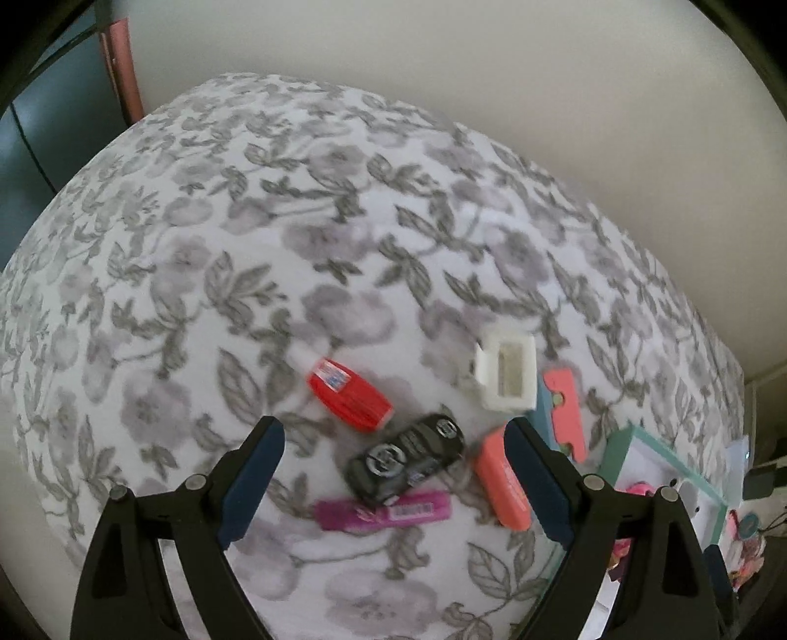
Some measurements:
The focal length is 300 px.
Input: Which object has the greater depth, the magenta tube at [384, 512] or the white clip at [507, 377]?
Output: white clip
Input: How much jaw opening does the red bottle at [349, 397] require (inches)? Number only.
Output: 1.0
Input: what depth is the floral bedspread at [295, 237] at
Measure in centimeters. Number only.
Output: 23.3
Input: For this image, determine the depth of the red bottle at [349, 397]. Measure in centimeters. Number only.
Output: 17.3
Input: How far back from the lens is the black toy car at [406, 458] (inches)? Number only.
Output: 6.0
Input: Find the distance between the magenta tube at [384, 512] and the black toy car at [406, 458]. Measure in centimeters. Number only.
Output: 4.0
